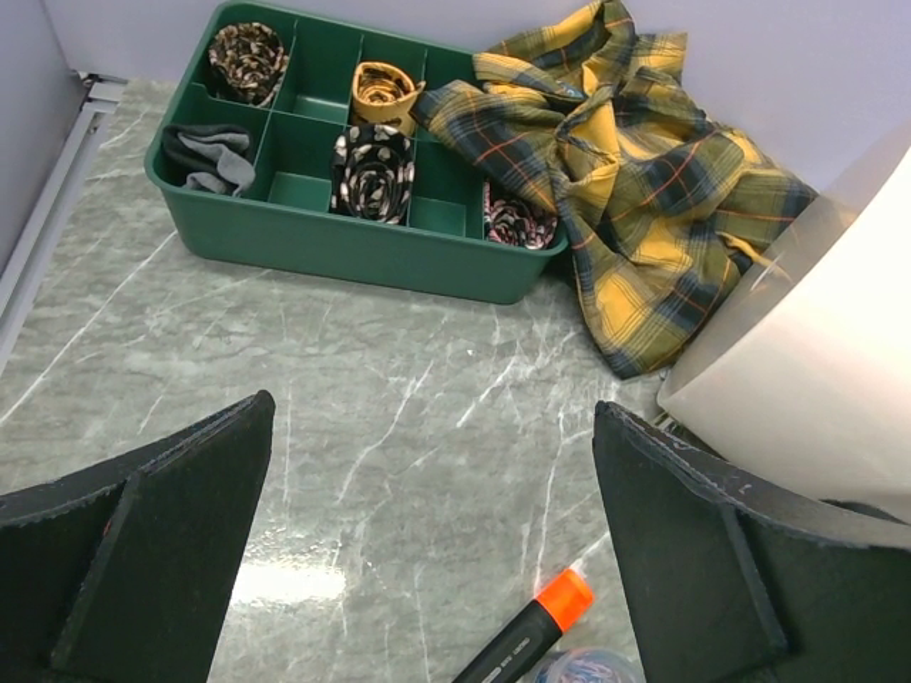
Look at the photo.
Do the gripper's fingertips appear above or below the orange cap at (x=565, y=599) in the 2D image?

above

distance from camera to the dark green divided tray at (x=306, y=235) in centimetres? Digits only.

40.5

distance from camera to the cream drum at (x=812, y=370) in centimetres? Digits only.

28.8

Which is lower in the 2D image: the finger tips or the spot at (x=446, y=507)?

the spot at (x=446, y=507)

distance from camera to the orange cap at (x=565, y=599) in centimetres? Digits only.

35.8

